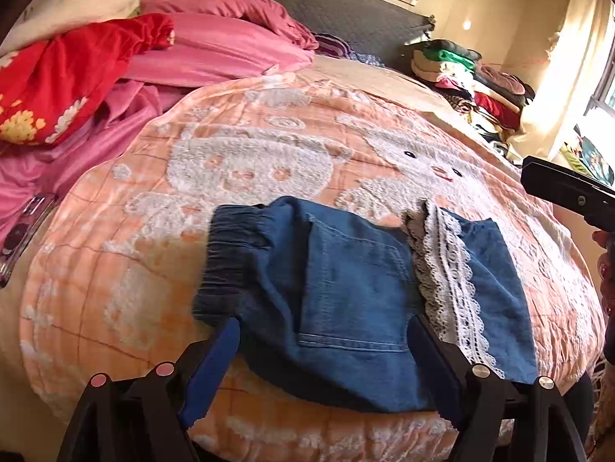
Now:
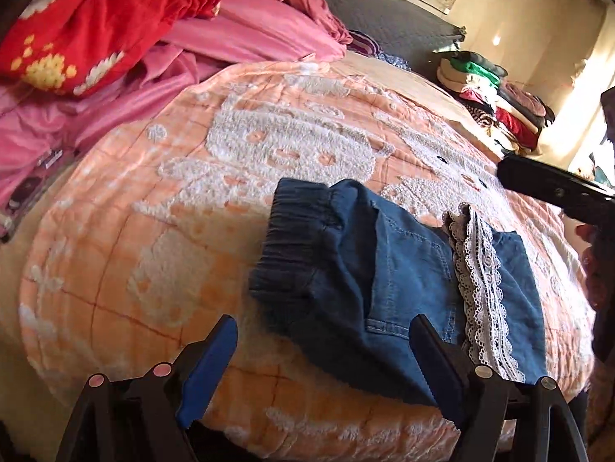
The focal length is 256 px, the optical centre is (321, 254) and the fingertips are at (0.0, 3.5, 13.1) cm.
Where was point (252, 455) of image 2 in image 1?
[227, 461]
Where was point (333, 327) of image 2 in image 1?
[265, 344]
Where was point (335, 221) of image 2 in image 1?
[264, 242]
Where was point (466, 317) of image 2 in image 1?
[429, 318]
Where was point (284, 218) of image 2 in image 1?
[219, 245]
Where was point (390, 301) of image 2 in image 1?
[324, 314]
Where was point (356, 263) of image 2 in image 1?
[288, 280]
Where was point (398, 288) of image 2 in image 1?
[337, 299]
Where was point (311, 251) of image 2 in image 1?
[241, 274]
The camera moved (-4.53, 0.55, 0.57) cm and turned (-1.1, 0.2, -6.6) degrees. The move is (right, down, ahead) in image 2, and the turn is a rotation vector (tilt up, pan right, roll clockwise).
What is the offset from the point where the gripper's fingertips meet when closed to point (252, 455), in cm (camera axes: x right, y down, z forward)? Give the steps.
Match in image 1: (227, 461)
Lens distortion: too large to triangulate
Depth ≈ 14.1 cm
Right of the camera ≈ -5.1 cm
Down from the camera ≈ 14.9 cm
Offset = (right, down, depth) − fingertips = (-5.1, 14.9, 14.1) − (0.0, 3.5, 13.1) = (-5.1, 11.4, 1.0) cm
Would closing now pinch that exact spot? no
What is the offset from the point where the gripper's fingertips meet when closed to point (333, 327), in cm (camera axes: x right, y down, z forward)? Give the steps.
Match in image 1: (265, 344)
Lens distortion: small
Corrected for the turn = (265, 344) rotated by (1.1, -0.2, 6.6) degrees = (255, 332)
Disparity in x = 255 − 333 = -78 px
Pixels from centre = 255 − 321 = -66 px
Depth = (focal length × move right − pixels from centre × move ahead) / disparity = (256 × (-4.53) − (-66) × 0.57) / (-78) = (-1159.68 − (-37.62)) / (-78) = -1122.06 / (-78) = 14.4 cm
Right of the camera ≈ 0.7 cm
Down from the camera ≈ 4.3 cm
Offset = (right, down, depth) − fingertips = (0.7, 4.3, 14.4) − (0.0, 3.5, 13.1) = (0.7, 0.8, 1.3) cm
Would closing now pinch that exact spot? maybe
